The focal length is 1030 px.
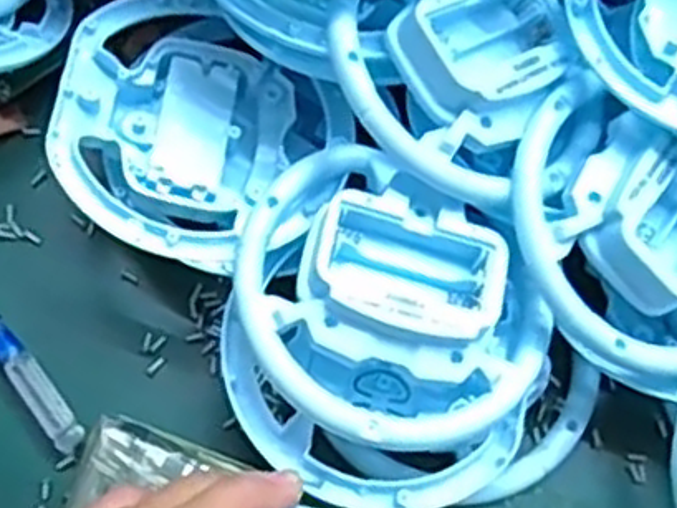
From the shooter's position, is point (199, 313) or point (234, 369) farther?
point (199, 313)

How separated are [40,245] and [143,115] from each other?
62mm

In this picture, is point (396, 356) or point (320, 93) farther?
point (320, 93)

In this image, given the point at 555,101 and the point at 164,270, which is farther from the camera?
the point at 164,270

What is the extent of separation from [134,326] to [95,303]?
0.68 inches

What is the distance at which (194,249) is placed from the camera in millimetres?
334

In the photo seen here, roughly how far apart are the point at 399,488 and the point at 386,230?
0.081 metres

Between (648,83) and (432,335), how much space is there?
10.6cm

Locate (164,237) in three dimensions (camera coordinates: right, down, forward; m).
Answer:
(-0.056, -0.005, 0.331)

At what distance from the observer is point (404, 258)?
332 mm

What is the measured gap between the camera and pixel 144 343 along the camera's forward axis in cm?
36.3

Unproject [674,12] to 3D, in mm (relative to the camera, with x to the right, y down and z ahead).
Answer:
(108, -78, 335)

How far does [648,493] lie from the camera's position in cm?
36.2

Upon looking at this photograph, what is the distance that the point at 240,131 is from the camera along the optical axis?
0.367m

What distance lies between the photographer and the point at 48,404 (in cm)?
34.5

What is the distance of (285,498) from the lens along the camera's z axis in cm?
30.1

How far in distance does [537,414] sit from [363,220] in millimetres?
99

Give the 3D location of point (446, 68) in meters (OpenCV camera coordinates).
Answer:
(0.034, -0.058, 0.325)

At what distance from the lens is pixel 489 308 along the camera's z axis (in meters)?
0.321

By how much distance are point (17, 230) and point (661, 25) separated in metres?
0.233

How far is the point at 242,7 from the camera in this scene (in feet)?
1.105
